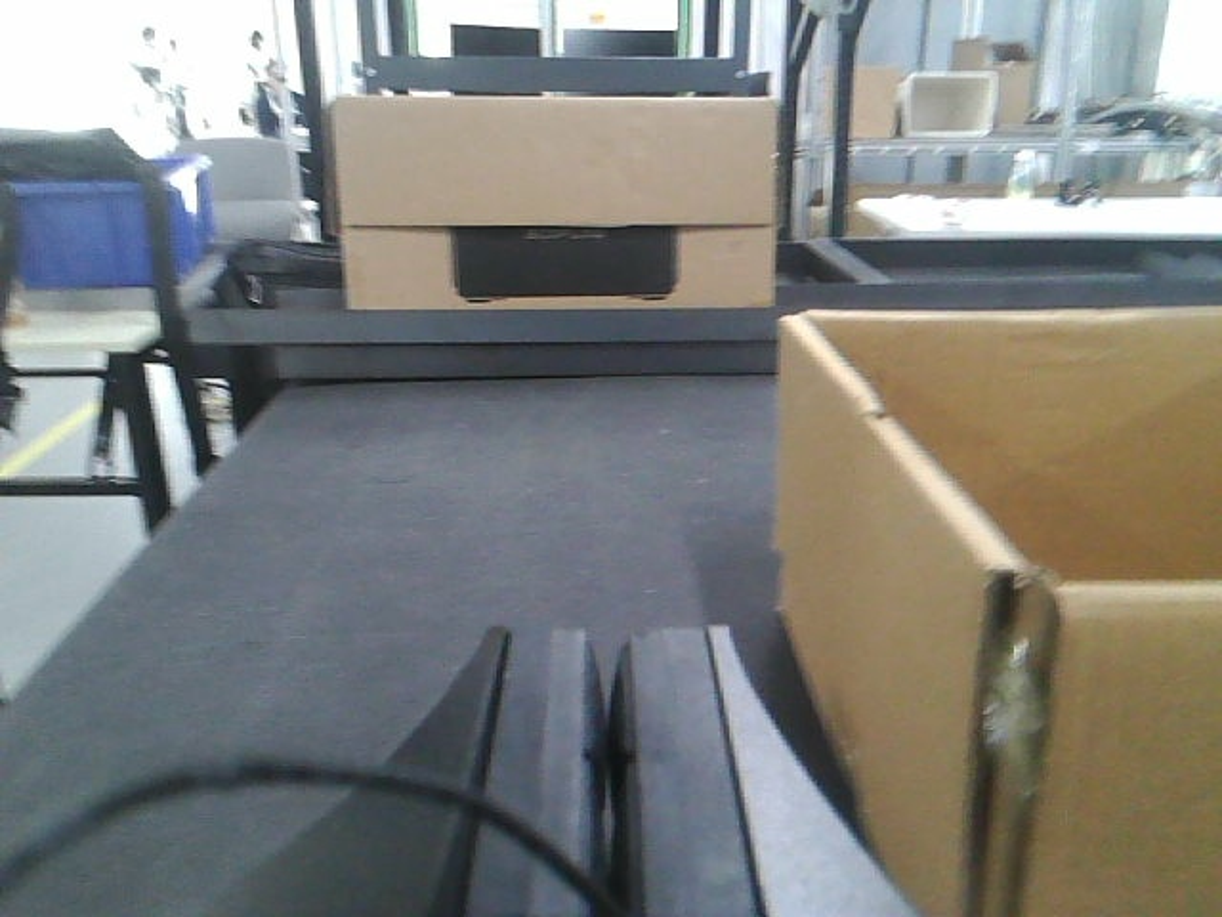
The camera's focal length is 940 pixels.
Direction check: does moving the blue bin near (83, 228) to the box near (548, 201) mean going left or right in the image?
right

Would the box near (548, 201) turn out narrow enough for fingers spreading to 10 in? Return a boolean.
true

